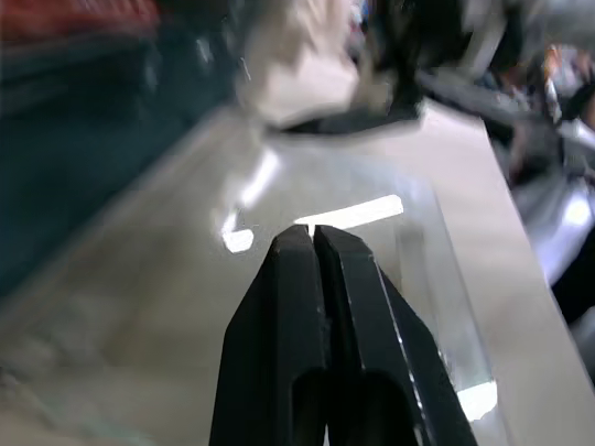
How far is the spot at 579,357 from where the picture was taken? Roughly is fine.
about 27 centimeters
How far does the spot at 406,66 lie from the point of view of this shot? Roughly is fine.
about 22 centimeters
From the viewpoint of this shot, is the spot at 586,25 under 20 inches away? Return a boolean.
true
